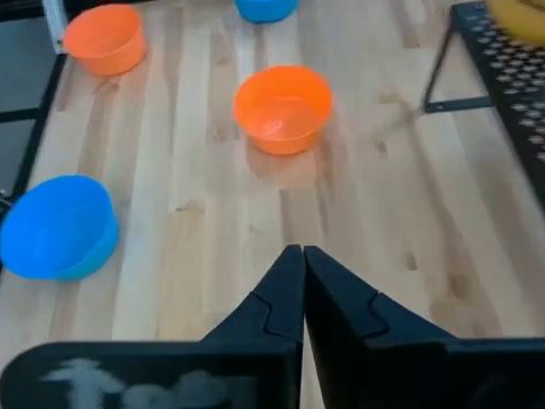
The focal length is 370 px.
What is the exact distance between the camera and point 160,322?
37.0cm

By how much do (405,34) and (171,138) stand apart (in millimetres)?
364

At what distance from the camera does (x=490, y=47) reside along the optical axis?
319 millimetres

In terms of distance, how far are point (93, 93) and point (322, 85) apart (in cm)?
33.5

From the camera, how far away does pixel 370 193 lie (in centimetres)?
41.6

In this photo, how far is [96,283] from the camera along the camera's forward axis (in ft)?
1.30

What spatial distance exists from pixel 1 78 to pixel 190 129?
1.91 meters

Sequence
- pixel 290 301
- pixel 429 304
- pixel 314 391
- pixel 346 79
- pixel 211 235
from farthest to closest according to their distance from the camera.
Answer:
pixel 346 79
pixel 211 235
pixel 429 304
pixel 314 391
pixel 290 301

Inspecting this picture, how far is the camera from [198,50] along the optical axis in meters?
0.56

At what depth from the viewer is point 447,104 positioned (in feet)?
1.51

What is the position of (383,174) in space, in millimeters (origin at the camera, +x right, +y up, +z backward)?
(127, 35, -426)

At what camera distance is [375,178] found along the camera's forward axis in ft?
1.39

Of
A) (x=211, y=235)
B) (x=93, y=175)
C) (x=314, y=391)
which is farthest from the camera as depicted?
(x=93, y=175)

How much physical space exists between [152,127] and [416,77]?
1.176 feet

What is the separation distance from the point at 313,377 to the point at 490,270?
201 millimetres

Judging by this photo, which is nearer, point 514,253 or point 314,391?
point 314,391

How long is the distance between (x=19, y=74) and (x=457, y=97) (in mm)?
2089

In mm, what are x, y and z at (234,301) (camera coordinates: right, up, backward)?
(-38, -97, -373)

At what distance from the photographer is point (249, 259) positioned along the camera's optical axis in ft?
1.29

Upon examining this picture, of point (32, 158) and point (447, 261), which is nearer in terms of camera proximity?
point (447, 261)

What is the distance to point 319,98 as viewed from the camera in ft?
1.50

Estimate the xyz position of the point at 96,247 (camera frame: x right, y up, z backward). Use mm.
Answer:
(-175, -43, -370)
